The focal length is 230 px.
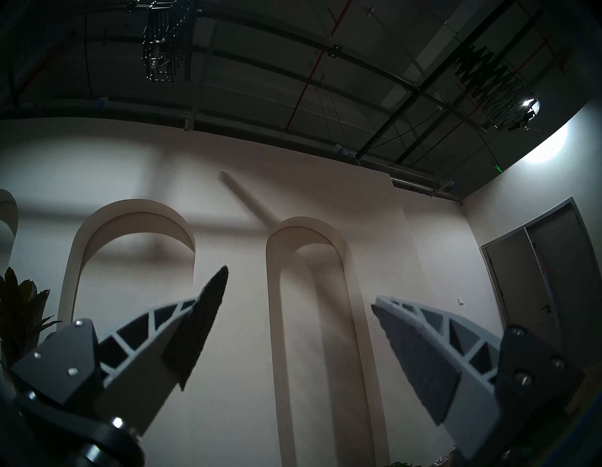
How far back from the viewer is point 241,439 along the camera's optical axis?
1.125m

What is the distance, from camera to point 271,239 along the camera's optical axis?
6.554 feet

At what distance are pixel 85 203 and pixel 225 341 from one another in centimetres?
133.3

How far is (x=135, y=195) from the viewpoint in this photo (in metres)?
1.519

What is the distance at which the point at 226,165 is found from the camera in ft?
6.358

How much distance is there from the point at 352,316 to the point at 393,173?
2.026 m

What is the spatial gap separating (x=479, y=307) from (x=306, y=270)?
2486 mm

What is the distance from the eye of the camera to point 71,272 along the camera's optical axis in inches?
47.36

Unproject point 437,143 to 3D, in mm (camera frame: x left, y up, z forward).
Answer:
(-3012, 1939, 4604)

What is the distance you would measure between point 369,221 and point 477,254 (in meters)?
2.259

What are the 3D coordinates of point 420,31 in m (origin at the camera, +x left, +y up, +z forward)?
(-1.821, 2.993, 2.769)

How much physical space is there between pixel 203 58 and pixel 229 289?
10.414ft

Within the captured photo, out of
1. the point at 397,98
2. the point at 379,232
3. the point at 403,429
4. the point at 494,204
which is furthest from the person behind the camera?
the point at 397,98

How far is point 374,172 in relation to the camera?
107.30 inches

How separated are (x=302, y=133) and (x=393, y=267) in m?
3.212

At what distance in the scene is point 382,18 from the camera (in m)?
2.642

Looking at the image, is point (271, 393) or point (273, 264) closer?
point (271, 393)

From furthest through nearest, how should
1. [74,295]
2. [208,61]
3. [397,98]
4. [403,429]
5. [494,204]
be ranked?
[397,98], [494,204], [208,61], [403,429], [74,295]

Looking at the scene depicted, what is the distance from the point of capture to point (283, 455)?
1.281 meters

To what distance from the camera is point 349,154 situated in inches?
101.84

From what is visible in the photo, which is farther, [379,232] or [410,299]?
[379,232]

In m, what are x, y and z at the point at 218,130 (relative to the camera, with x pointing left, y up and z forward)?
(0.741, 0.966, 2.077)

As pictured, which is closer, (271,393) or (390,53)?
(271,393)
